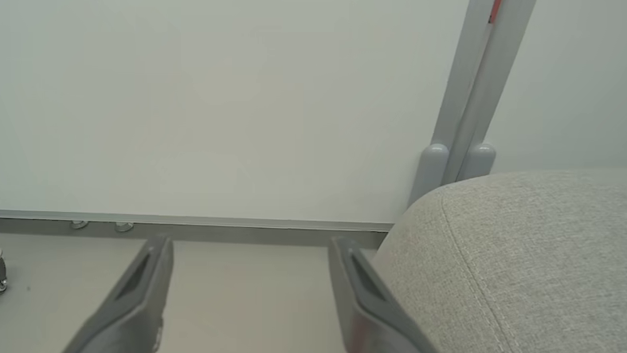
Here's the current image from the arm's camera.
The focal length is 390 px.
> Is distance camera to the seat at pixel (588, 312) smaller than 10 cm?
No
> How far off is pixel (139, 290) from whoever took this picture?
8.2 cm
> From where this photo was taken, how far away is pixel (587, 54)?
62.2 cm
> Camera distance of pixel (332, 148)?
67.5 cm
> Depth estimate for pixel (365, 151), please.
67.9 cm
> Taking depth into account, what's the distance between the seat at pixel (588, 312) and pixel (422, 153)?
45.6 cm
